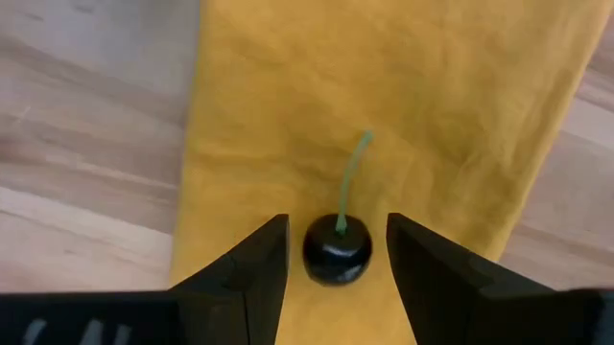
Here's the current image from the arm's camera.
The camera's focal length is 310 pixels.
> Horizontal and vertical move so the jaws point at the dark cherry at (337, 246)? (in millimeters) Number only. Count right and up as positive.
[-2, -5]
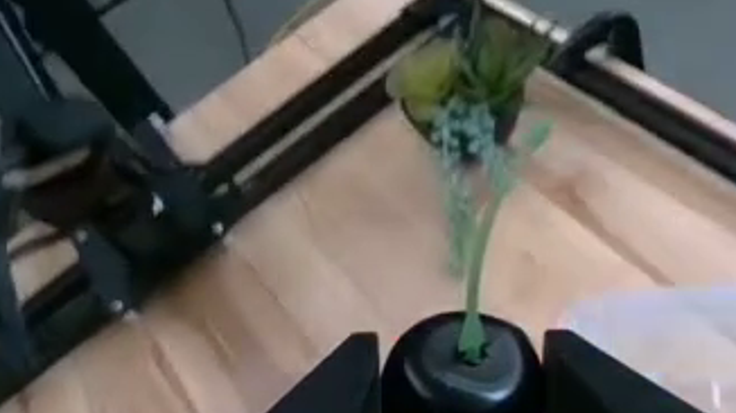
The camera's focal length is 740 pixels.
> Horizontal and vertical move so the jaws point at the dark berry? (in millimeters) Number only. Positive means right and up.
[-2, -1]
